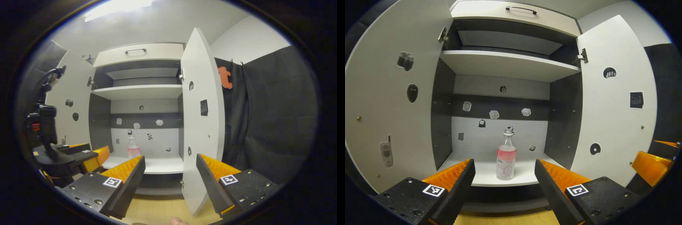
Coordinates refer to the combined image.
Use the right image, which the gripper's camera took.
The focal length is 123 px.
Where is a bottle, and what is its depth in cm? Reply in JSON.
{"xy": [506, 154], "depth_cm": 33.0}
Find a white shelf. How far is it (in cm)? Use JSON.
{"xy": [506, 64], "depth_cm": 41.6}
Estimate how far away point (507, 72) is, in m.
0.498
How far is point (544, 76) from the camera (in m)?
0.505
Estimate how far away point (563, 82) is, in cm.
48.1
